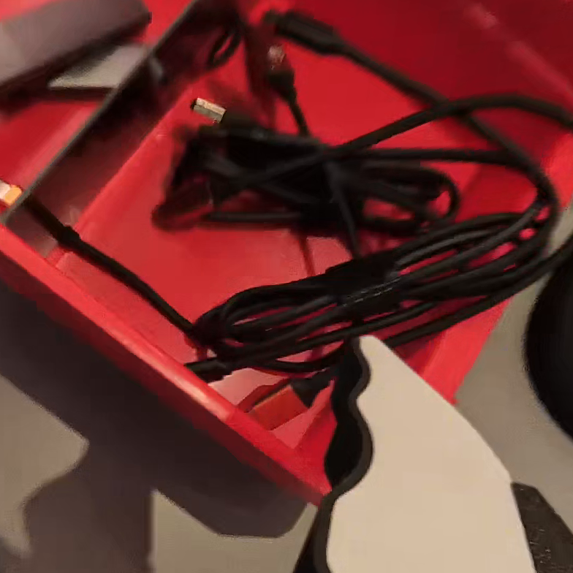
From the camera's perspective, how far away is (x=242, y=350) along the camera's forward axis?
8.75 inches

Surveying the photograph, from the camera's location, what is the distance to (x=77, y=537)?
8.03 inches

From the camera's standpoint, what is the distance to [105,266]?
0.231 metres

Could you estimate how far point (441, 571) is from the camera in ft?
0.244

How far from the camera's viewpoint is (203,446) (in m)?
0.233

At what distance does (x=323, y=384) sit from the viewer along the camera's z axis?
237 mm

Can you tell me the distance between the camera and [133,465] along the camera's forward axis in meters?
0.220

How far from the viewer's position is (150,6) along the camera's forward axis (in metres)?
0.276

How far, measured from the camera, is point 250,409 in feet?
0.785
